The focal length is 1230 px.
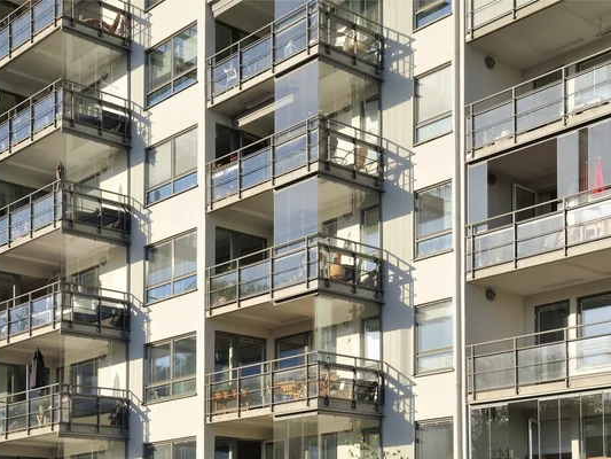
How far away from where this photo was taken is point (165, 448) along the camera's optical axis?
3290 centimetres

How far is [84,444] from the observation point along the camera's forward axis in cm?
3545

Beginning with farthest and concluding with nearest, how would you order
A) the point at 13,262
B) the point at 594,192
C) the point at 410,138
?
1. the point at 13,262
2. the point at 410,138
3. the point at 594,192

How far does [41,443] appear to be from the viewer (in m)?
37.2

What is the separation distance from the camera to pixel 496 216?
26.6 metres

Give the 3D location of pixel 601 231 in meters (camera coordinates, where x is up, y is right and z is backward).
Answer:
(-0.03, 5.70, -23.73)

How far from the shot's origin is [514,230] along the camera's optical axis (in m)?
25.4

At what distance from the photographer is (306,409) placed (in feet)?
90.4

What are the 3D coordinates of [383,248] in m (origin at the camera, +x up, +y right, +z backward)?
(-0.44, 1.82, -28.77)

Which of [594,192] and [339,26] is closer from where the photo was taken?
[594,192]

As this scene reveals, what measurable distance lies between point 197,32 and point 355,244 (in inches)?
339

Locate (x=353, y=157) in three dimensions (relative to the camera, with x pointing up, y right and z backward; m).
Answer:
(1.69, 1.14, -29.13)

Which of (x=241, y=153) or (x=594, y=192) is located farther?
(x=241, y=153)

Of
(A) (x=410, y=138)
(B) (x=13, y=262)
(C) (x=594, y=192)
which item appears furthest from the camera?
(B) (x=13, y=262)

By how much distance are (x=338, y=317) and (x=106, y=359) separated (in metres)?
9.69

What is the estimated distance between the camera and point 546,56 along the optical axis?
27.5 meters

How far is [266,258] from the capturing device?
3132cm

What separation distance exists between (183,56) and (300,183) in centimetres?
729

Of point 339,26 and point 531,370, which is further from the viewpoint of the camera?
point 339,26

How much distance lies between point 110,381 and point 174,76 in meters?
8.90

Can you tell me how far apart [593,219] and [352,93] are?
8090 mm

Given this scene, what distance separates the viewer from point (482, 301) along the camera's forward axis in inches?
1046

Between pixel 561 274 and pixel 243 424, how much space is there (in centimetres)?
1005
